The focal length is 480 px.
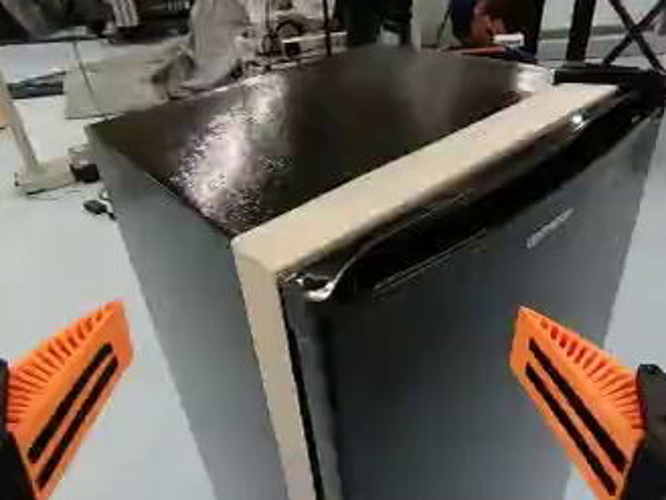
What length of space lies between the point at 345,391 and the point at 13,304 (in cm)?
164.0

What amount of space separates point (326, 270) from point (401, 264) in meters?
0.050

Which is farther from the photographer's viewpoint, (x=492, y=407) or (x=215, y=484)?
(x=215, y=484)

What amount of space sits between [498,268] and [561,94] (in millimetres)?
234

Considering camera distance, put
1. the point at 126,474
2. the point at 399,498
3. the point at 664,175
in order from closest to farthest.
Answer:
1. the point at 399,498
2. the point at 126,474
3. the point at 664,175

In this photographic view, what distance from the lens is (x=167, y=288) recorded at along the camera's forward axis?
0.505m

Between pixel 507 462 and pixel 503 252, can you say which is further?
pixel 507 462

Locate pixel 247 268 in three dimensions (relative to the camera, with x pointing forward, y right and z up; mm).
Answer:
(306, -53, -11)

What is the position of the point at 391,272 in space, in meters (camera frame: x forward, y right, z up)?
(0.296, 0.036, -0.013)

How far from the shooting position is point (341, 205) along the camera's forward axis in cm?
32.9

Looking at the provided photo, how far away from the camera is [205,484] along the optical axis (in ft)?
3.364

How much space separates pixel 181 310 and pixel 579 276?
0.408m

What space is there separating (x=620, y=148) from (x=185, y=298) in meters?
0.427

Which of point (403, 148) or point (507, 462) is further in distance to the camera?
point (507, 462)

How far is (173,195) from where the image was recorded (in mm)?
370

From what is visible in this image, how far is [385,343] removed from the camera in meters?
0.315

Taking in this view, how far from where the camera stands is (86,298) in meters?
1.563

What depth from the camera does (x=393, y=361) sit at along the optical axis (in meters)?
0.330

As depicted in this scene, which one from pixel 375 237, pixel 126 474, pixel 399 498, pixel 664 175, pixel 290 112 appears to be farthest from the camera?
pixel 664 175

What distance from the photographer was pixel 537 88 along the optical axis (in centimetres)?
50.7

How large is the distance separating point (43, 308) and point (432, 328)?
1558 mm

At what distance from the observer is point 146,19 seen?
17.175 feet

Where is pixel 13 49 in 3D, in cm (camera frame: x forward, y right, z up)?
(571.6, -396.3, 248.1)
